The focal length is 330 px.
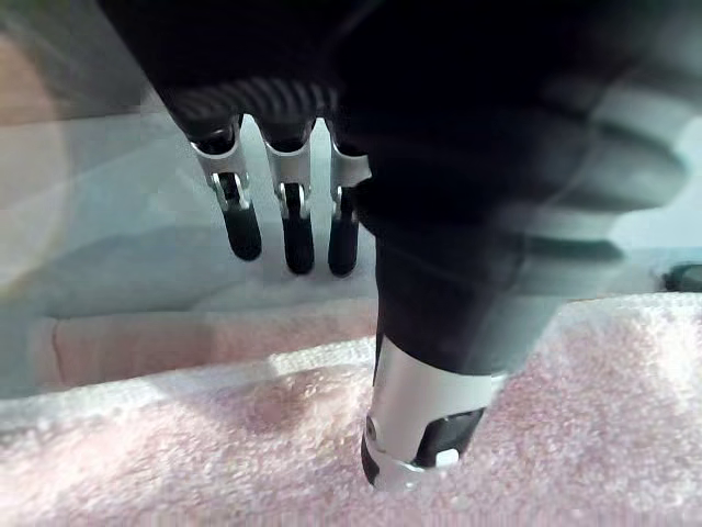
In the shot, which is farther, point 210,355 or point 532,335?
point 210,355

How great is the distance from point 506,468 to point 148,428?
0.421 feet

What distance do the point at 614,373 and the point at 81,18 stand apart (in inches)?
9.34

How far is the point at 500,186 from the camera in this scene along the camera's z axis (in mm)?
47

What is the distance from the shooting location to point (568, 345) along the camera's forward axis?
13.9cm

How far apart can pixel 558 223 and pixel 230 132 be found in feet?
0.28

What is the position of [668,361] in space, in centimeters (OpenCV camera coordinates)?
(12.9, 3.6, 13.9)

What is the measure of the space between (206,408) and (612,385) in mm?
158

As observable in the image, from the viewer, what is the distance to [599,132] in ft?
0.15

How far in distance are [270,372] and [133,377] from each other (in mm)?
52

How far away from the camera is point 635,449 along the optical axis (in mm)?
132

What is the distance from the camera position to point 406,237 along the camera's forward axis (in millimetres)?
57

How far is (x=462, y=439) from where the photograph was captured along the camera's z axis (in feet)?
0.25

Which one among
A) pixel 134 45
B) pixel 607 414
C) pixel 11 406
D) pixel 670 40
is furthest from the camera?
pixel 607 414

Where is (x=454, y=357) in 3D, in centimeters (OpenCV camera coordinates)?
(1.7, 1.5, 6.2)

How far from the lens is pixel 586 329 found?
0.462ft

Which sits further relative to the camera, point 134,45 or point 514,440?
point 514,440

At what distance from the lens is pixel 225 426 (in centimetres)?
11.3

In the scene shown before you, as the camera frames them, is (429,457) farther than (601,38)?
Yes

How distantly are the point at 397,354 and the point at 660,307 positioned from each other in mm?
142

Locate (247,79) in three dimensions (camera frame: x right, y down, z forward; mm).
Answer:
(-22, -38, 65)

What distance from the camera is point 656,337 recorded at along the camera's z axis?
0.14 meters

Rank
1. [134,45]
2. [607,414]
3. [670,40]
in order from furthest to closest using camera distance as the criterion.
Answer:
[607,414]
[134,45]
[670,40]
